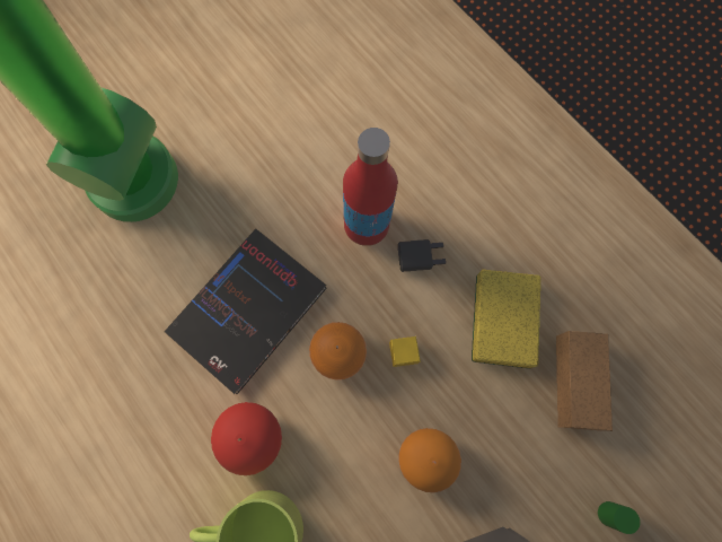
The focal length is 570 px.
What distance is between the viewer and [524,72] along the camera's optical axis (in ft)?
2.687

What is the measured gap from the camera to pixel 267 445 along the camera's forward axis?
623 mm

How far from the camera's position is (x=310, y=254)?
74.6 cm

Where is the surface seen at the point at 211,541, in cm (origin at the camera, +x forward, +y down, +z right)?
(59.5, 28.7, -15.9)

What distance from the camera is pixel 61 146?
618mm

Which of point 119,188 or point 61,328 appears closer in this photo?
point 119,188

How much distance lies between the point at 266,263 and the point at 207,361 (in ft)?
0.470

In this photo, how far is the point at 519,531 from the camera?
26.33 inches

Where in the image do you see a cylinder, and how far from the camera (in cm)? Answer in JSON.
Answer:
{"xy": [618, 517], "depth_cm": 63.6}

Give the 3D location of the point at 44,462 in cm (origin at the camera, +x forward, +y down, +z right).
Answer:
(67.2, 23.5, -38.9)

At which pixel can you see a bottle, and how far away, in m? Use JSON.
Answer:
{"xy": [369, 190], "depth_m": 0.594}

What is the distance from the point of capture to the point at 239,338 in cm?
69.8

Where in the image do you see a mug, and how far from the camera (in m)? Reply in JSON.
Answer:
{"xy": [256, 522], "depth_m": 0.659}

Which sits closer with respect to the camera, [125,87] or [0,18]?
[0,18]

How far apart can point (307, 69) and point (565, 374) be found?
1.744 ft

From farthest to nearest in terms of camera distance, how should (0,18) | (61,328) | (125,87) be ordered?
(125,87)
(61,328)
(0,18)

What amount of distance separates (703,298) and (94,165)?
745mm

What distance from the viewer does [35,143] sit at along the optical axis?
77.9cm

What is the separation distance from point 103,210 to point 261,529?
444 mm

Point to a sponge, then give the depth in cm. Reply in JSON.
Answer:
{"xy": [507, 318], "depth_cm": 70.2}

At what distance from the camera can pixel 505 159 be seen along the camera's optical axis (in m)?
0.785
